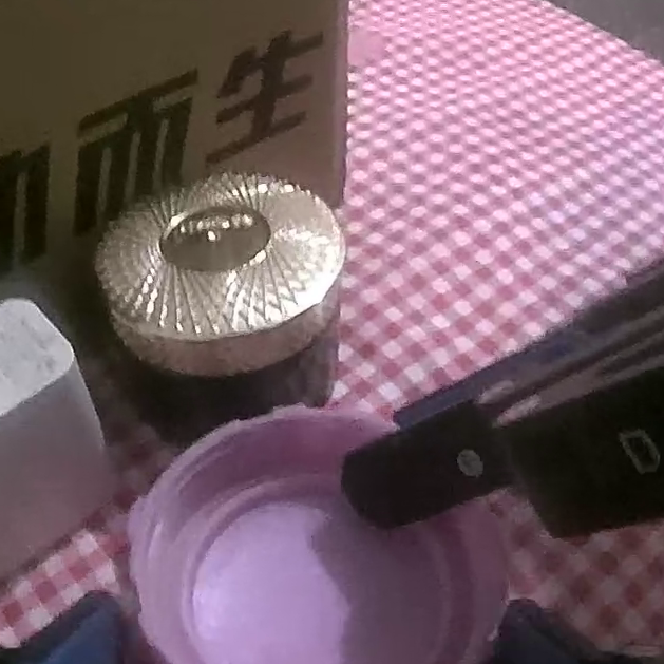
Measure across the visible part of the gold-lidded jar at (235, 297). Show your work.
True span ≈ 5.0 cm
Edges: (115, 329), (342, 270)
Apparent span = √((342 − 115)² + (329 − 270)²) = 235 px
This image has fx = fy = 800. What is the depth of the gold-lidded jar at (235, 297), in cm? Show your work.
Depth = focal length × true span / apparent span = 800 × 5.0 / 235 = 17.0 cm
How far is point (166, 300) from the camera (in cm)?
16.0
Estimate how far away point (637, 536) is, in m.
0.17
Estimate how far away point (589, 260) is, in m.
0.23
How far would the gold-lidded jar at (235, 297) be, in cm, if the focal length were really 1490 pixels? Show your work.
Depth = focal length × true span / apparent span = 1490 × 5.0 / 235 = 31.7 cm
